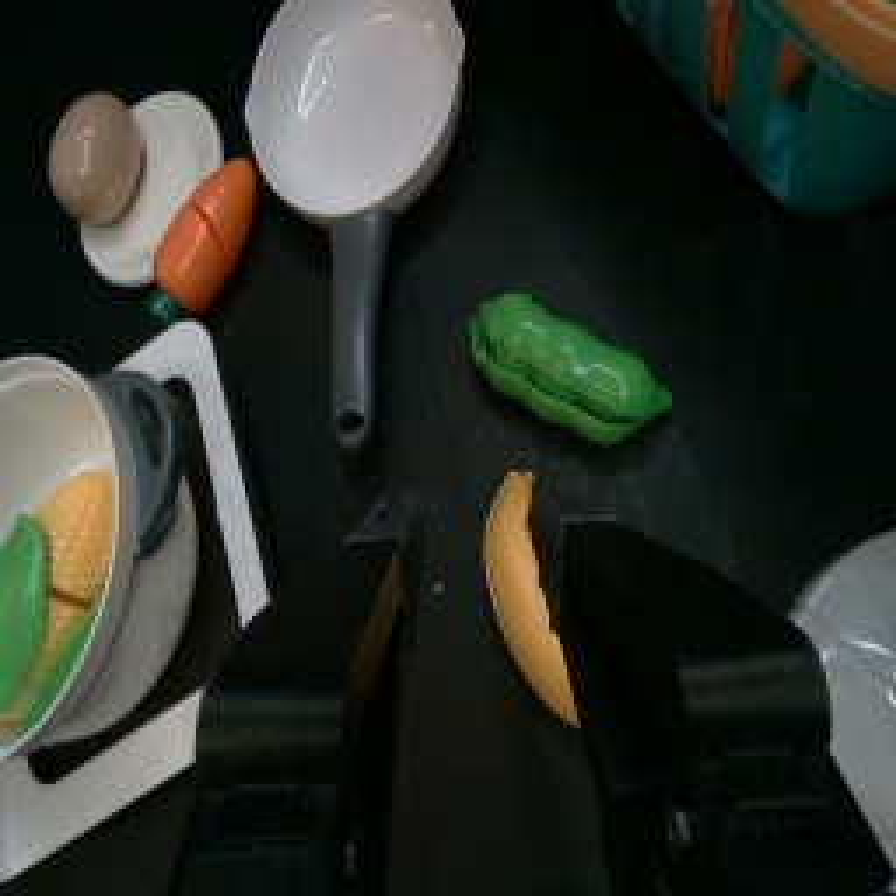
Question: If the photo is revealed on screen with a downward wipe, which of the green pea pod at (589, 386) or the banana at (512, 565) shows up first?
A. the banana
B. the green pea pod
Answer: B.

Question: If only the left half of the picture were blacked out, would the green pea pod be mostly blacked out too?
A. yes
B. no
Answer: B.

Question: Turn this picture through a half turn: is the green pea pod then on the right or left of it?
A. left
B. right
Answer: A.

